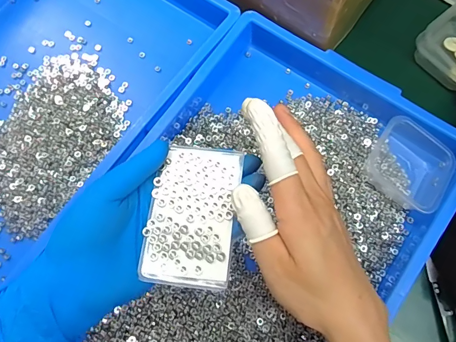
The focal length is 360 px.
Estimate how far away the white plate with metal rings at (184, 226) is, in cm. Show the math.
Opposite edges: (199, 147), (179, 286)
Actual span ≈ 9.8 cm
Span in pixels = √((199 − 179)² + (286 − 147)²) = 140 px
Distance from the camera = focal length × actual span / span in pixels = 360 × 9.8 / 140 = 25.2 cm
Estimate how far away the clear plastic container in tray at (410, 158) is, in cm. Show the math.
Opposite edges: (374, 142), (446, 189)
Actual span ≈ 8.9 cm
Span in pixels = √((446 − 374)² + (189 − 142)²) = 86 px
Distance from the camera = focal length × actual span / span in pixels = 360 × 8.9 / 86 = 37.3 cm
